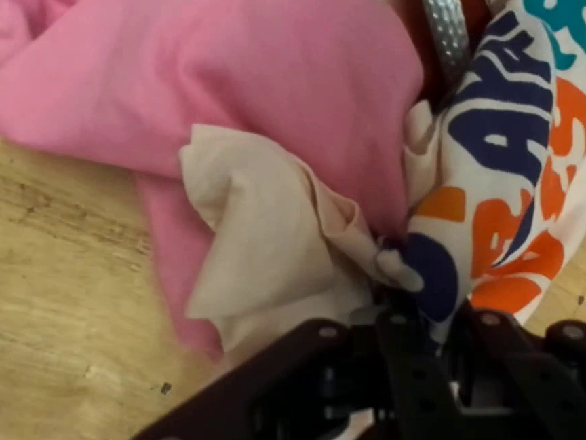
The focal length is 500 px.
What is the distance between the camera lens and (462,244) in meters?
0.143

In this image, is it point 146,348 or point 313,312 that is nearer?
point 313,312

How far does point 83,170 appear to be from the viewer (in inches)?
9.98

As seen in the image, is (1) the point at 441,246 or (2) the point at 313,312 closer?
(1) the point at 441,246

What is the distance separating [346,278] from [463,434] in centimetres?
8.9

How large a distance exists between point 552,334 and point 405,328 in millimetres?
38

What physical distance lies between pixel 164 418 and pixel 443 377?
0.175 feet

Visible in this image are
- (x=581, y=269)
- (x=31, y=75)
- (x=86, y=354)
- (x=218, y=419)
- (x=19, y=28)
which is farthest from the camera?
(x=581, y=269)

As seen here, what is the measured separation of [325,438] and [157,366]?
0.561 feet

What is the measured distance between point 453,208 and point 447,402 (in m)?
0.072

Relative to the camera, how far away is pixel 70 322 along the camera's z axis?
257 millimetres

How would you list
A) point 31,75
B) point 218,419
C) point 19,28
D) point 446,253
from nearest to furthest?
point 218,419 < point 446,253 < point 31,75 < point 19,28

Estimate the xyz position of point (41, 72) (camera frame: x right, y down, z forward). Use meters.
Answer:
(-0.098, -0.058, 0.203)

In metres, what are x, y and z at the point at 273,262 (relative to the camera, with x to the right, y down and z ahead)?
(-0.006, 0.014, 0.163)

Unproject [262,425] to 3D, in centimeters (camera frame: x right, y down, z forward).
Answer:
(-0.6, 4.0, 9.6)

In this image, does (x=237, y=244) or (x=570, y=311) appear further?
(x=570, y=311)

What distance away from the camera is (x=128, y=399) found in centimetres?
26.6

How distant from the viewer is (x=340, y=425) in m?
0.123

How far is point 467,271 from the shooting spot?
0.465 feet

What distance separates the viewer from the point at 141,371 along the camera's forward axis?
266mm

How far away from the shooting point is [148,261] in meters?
0.263

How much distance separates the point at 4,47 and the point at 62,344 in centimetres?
14.3

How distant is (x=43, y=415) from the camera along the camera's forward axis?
259 mm
